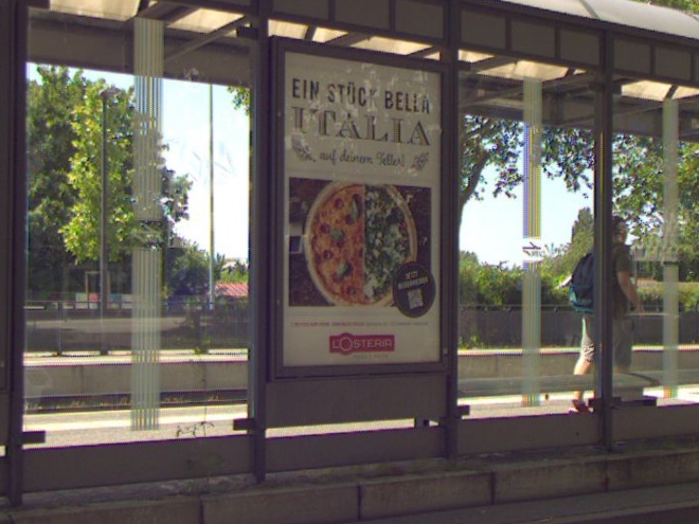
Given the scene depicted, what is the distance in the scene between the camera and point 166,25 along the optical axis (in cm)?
740

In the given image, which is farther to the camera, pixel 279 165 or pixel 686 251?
pixel 686 251

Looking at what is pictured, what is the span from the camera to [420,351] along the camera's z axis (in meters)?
6.44

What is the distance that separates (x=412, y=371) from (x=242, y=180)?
1.56m

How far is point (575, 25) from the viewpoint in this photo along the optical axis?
731cm

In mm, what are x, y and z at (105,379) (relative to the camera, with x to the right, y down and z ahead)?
(-3614, 1662, 15075)

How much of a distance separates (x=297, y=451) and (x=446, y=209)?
5.61 feet

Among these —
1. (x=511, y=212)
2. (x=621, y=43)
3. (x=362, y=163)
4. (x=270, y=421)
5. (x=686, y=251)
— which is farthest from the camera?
(x=686, y=251)

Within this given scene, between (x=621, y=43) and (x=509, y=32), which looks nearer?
(x=509, y=32)

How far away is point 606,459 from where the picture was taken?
707cm

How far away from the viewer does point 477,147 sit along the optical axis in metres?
40.8

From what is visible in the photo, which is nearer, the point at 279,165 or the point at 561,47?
the point at 279,165

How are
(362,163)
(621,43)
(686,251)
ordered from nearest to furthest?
(362,163)
(621,43)
(686,251)

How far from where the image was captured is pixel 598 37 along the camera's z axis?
7.43 m

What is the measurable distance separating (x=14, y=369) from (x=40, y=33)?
2731 mm

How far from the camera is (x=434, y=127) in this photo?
6454 millimetres

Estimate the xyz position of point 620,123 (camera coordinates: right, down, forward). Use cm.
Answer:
(254, -127, 1021)

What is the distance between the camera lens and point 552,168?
4332 centimetres

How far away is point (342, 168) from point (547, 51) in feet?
6.09

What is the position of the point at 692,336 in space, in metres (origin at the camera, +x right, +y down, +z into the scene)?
(8.68, 1.83, 27.58)

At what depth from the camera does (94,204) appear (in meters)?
35.4

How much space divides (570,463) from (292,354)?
2134 millimetres

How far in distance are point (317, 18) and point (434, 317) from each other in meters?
1.89
